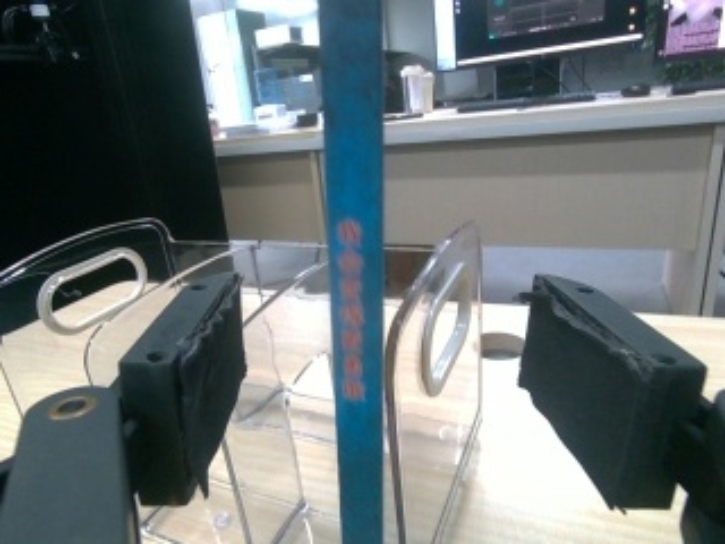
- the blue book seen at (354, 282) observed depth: 7.0 centimetres.
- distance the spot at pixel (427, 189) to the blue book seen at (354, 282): 159.9 centimetres.
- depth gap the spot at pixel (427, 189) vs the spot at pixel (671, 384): 156.2 centimetres.
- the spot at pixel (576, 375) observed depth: 8.5 centimetres.
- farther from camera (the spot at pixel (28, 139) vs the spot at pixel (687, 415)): The spot at pixel (28, 139).
